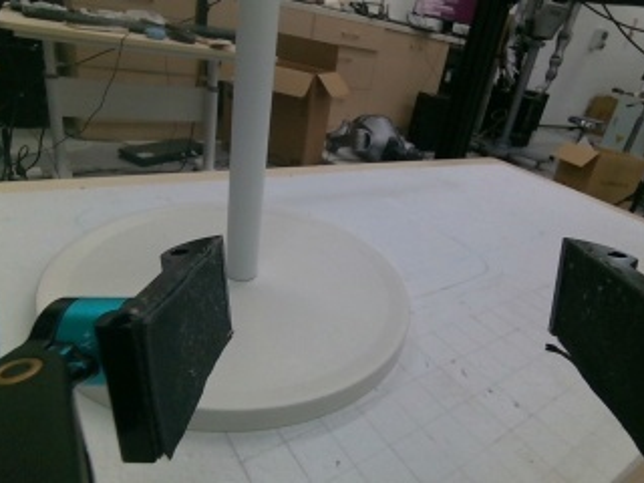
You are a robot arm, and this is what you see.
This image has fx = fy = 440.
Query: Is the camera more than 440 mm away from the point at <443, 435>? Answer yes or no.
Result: No
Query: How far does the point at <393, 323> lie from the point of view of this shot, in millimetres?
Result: 252 mm
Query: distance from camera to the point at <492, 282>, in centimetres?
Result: 33.5 cm
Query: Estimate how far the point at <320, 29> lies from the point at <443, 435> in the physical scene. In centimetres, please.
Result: 293.3 cm
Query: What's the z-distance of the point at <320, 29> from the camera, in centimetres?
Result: 275.7 cm
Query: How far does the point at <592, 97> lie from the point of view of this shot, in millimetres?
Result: 4402 mm
